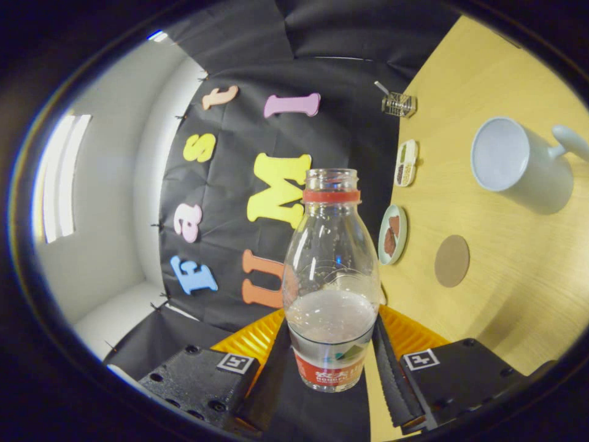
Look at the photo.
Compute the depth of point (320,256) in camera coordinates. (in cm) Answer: around 9.5 centimeters
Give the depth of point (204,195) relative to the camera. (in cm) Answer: around 105.9 centimeters
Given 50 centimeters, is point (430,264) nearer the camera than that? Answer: yes
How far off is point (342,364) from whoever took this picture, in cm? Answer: around 9.2 centimeters
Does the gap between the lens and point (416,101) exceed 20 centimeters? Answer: yes
